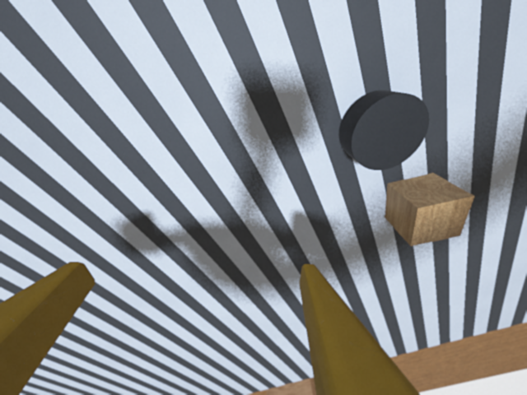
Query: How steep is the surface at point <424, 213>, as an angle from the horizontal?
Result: Roughly 0°.
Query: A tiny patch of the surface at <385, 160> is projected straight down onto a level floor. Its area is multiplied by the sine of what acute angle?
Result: Roughly 90°.
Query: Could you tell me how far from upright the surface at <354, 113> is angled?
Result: Roughly 0°.
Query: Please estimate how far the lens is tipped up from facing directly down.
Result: Roughly 32°.
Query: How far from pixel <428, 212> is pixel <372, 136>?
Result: Roughly 6cm.
